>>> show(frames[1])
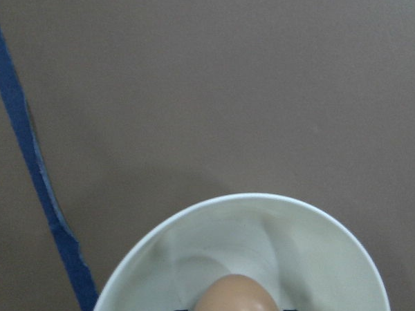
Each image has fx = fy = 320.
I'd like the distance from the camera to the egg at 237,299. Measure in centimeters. 14.9
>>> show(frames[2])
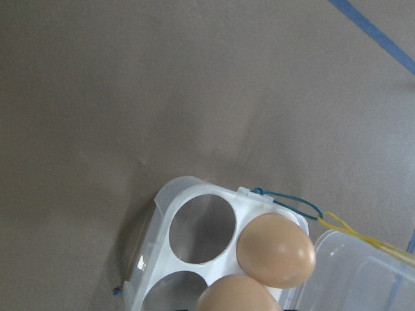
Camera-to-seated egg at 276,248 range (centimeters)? 18.6
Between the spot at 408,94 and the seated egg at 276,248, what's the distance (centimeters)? 20.6
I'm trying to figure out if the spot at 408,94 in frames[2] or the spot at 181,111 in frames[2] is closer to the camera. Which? spot at 181,111 in frames[2]
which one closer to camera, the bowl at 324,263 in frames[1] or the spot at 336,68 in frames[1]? bowl at 324,263 in frames[1]
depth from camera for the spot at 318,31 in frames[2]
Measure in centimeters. 23.7
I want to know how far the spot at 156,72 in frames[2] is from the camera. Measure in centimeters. 19.4
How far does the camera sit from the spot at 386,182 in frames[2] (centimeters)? 29.2
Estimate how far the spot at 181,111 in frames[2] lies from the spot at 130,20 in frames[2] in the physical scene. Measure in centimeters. 5.9
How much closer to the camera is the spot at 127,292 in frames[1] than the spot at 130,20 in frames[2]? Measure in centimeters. 3.8
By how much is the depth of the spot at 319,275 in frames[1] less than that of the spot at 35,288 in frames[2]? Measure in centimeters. 2.6
